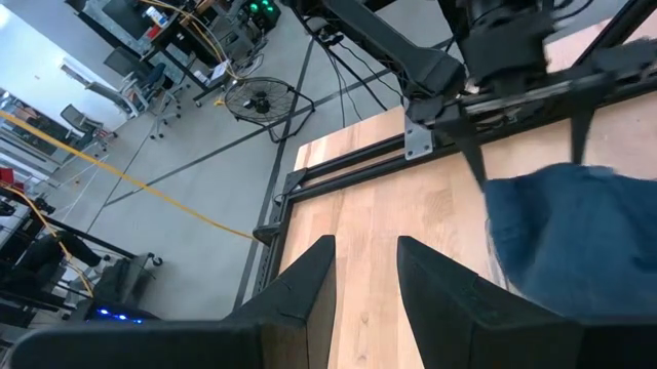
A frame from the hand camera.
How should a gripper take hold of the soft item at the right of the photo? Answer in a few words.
Pinch a fold of the fabric gently.

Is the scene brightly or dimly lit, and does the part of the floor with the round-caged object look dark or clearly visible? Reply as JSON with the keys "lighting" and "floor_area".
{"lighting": "bright", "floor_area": "clearly visible"}

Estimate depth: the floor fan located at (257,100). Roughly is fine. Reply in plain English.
Close to 2.6 meters.

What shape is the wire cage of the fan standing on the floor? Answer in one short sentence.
The fan's cage is round.

